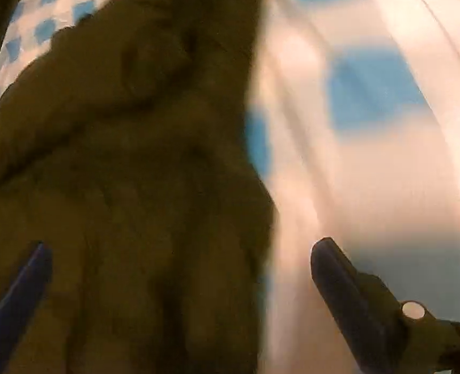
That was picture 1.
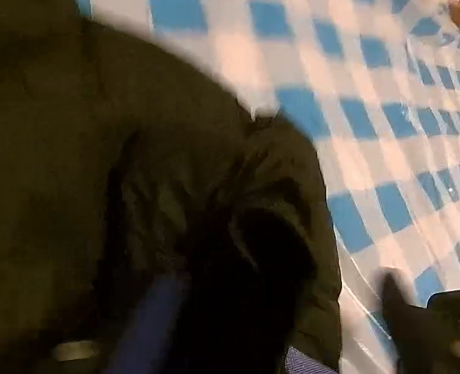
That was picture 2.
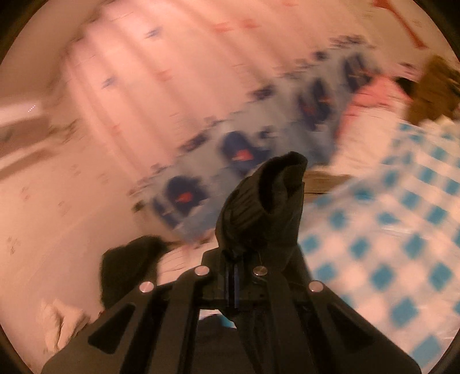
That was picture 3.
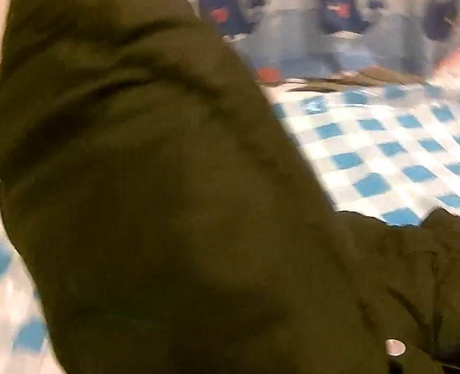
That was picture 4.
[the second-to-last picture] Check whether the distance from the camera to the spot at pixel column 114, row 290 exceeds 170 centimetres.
no
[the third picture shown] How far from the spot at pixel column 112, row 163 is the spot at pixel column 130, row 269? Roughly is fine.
~78 centimetres
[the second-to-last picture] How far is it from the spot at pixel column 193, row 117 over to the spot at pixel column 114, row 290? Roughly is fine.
About 102 centimetres, straight-line.
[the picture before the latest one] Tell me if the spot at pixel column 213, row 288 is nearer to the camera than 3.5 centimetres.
no
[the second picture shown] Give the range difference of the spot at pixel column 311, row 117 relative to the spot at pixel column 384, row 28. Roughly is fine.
-16 centimetres.
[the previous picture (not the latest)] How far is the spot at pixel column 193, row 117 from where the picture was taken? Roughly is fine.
The spot at pixel column 193, row 117 sits about 80 centimetres away.
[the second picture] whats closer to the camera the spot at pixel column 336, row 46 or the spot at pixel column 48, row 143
Closer: the spot at pixel column 48, row 143
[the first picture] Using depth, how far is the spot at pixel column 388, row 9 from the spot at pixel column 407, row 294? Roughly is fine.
Estimated: 17 centimetres.
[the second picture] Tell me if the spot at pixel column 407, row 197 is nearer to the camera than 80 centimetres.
yes
